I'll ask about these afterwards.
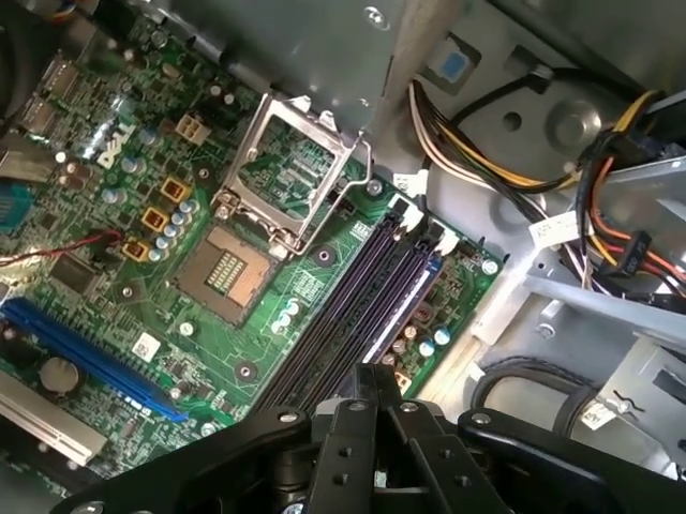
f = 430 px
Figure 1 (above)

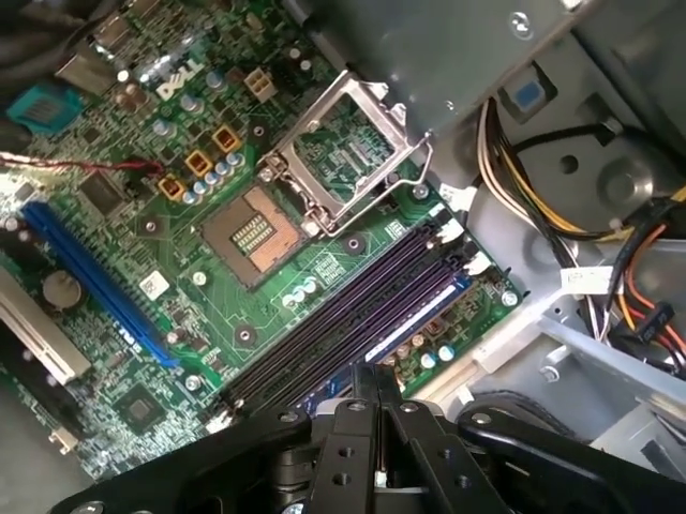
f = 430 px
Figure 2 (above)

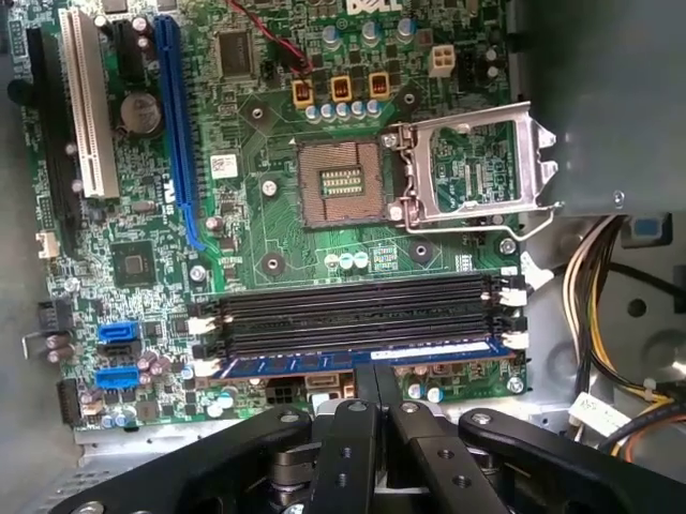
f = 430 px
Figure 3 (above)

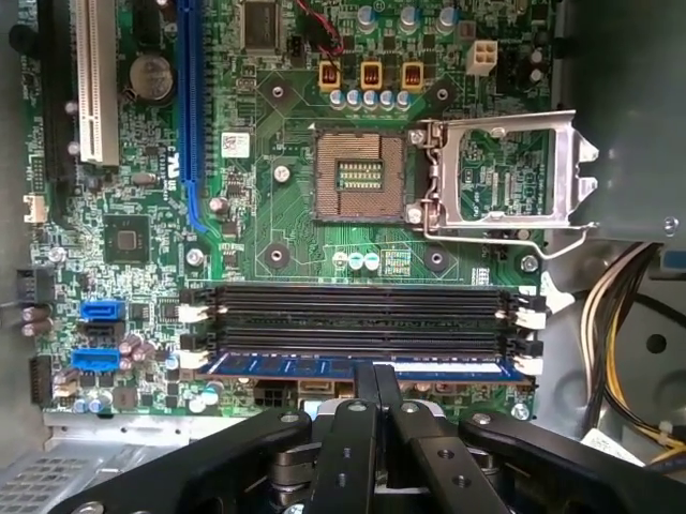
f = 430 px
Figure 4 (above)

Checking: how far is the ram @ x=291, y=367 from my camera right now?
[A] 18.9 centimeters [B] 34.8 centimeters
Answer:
A
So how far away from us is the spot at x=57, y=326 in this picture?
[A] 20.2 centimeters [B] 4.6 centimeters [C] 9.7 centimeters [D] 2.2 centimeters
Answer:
A
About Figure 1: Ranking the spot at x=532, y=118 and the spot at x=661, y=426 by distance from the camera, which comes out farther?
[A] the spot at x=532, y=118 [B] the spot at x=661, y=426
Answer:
A
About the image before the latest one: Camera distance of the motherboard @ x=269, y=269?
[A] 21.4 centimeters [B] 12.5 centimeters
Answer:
A
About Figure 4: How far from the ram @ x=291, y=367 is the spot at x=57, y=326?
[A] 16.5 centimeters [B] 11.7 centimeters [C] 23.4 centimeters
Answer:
B
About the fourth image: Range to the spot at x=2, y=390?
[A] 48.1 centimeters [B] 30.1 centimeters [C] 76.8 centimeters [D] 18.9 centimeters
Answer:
D
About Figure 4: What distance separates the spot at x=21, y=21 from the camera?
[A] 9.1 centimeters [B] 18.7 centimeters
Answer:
B
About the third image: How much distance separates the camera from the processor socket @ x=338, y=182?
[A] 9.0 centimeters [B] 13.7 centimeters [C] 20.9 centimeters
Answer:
C
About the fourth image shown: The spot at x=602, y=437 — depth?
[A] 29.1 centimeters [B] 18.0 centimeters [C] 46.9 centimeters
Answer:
B
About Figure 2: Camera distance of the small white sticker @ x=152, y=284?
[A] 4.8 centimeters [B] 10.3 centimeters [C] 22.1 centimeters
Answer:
C
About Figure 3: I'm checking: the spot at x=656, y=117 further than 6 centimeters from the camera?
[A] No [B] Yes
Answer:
B
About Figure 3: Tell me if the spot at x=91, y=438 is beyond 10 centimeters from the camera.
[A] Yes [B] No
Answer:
A
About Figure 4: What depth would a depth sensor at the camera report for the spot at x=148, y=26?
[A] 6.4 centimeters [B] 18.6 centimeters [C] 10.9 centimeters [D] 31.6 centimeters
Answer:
B
